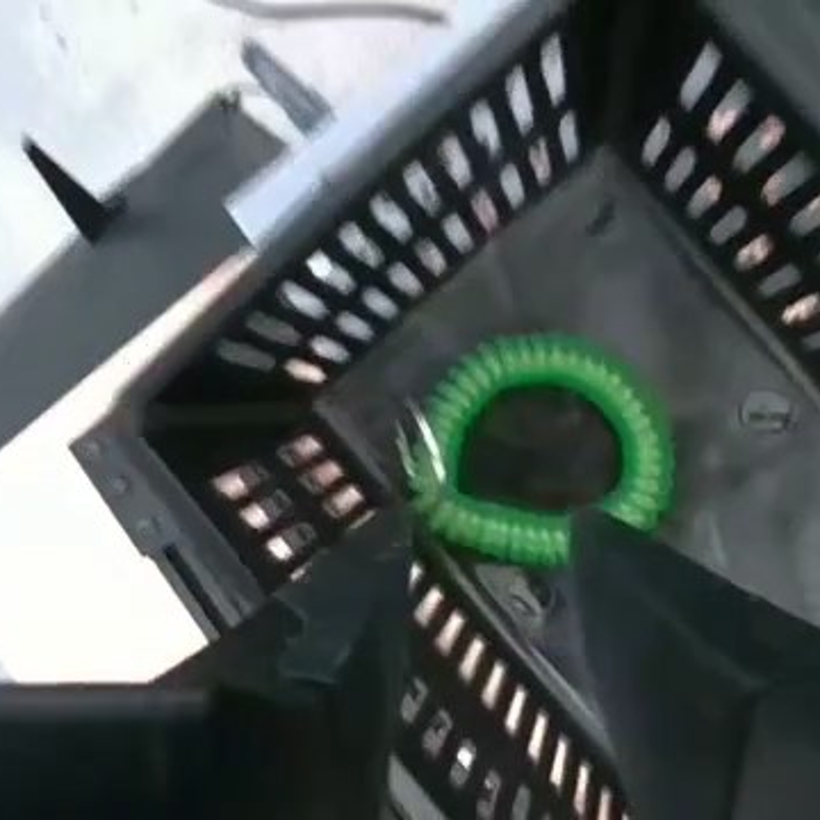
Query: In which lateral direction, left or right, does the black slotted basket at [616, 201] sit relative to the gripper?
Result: Right.
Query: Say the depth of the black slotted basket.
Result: 6.0 in.
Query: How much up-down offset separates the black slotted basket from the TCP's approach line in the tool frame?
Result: 1.8 in up.
